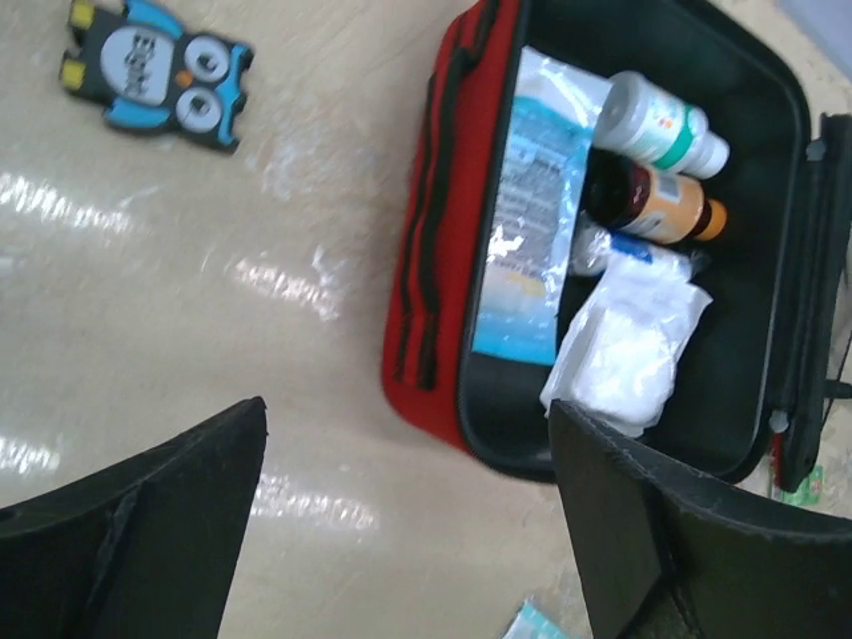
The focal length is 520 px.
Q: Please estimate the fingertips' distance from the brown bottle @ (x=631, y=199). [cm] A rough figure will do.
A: I estimate 23 cm.
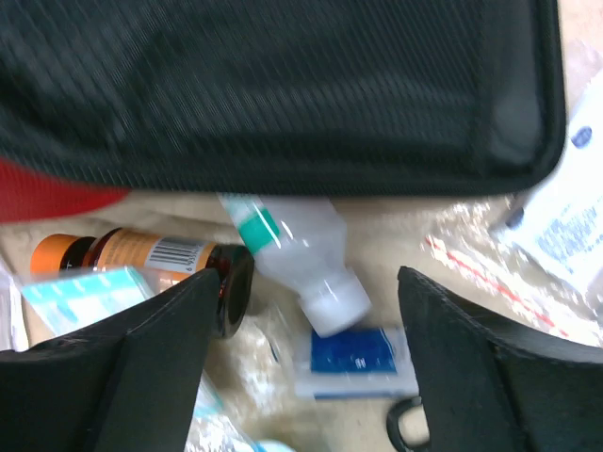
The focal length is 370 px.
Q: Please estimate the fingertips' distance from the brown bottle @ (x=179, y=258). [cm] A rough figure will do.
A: I estimate 5 cm.
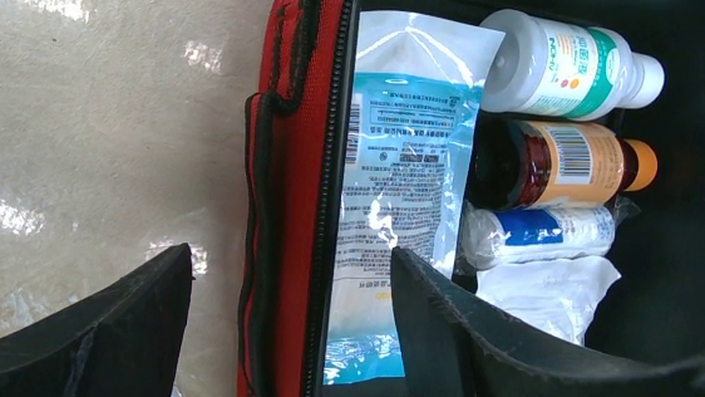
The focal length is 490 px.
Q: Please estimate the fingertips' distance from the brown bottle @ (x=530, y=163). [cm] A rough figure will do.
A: I estimate 13 cm.
